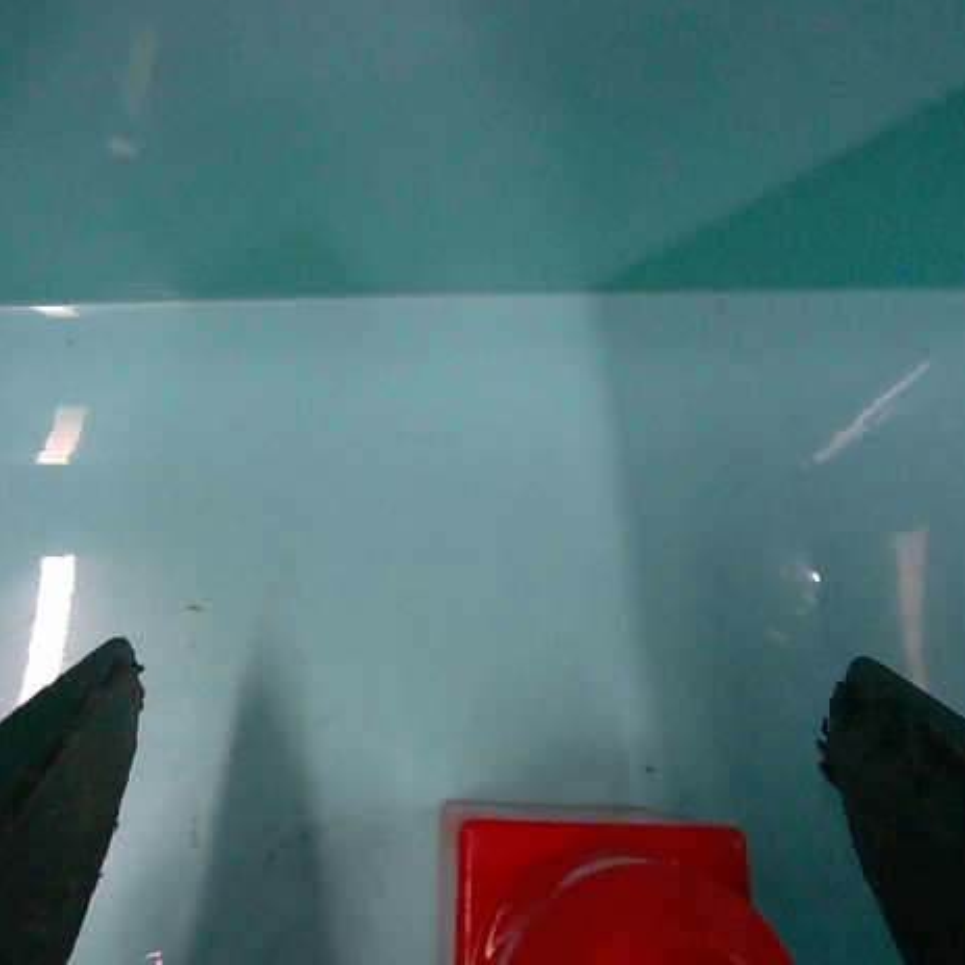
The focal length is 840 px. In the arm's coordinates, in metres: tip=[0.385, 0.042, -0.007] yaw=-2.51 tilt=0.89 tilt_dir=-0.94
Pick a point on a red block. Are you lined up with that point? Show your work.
Red block: at (605, 895)
Where the gripper would land if lowered vertically: (466, 698)
Gap right in the image ≈ 0.009 m
Gap up in the image ≈ -0.021 m
Image right, in the arm's axes = (cos(yaw), sin(yaw)) = (cos(-2.51), sin(-2.51)) = (-0.807, -0.590)
Image up, in the arm's axes = (-sin(yaw), cos(yaw)) = (0.590, -0.807)
Move = gap right · image right + gap up · image up = 0.009 · (-0.807, -0.590) + (-0.021) · (0.590, -0.807) = (-0.020, 0.012) m
Target = tip + move = (0.385, 0.042) + (-0.020, 0.012) = (0.365, 0.054) m
Distance to move = √((-0.020)² + 0.012²) = 0.023 m
Lined up (within 0.02 m)? 0.023 ≥ 0.02, so no
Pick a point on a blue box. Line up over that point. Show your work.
Blue box: at (357, 488)
Where the gripper would land if lowered vertically: (466, 698)
Gap right in the image ≈ -0.017 m
Gap up in the image ≈ 0.033 m
Image right, in the arm's axes = (cos(yaw), sin(yaw)) = (cos(-2.51), sin(-2.51)) = (-0.807, -0.590)
Image up, in the arm's axes = (-sin(yaw), cos(yaw)) = (0.590, -0.807)
Move = gap right · image right + gap up · image up = -0.017 · (-0.807, -0.590) + 0.033 · (0.590, -0.807) = (0.033, -0.017) m
Target = tip + move = (0.385, 0.042) + (0.033, -0.017) = (0.418, 0.025) m
Distance to move = √(0.033² + (-0.017)²) = 0.037 m
Lined up to begin with (within 0.02 m)? 0.037 ≥ 0.02, so no
